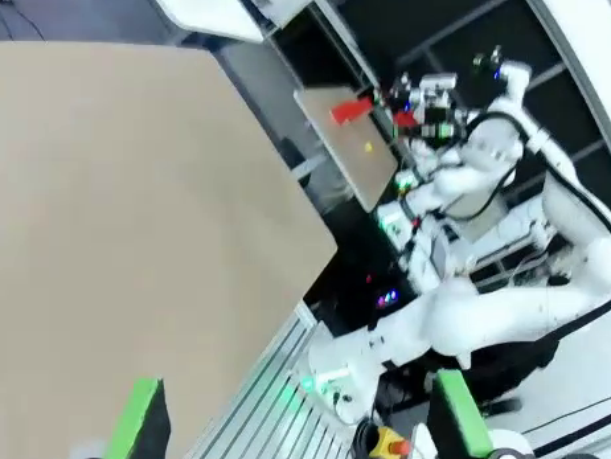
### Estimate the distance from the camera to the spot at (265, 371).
91.4 cm

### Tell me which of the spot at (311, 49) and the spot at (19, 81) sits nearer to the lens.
the spot at (19, 81)

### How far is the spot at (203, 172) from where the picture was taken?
82.2 cm

